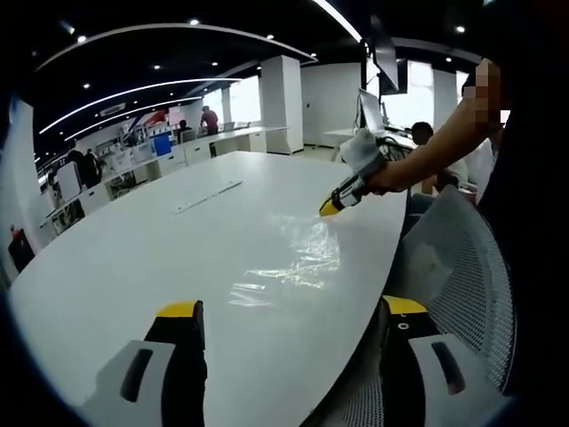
pixel (417, 102) vs pixel (180, 172) closest: pixel (180, 172)
pixel (201, 100) vs pixel (202, 152) closest: pixel (202, 152)
pixel (376, 100) vs pixel (321, 210) closest: pixel (321, 210)
pixel (268, 167) range from camera: 78.5 cm
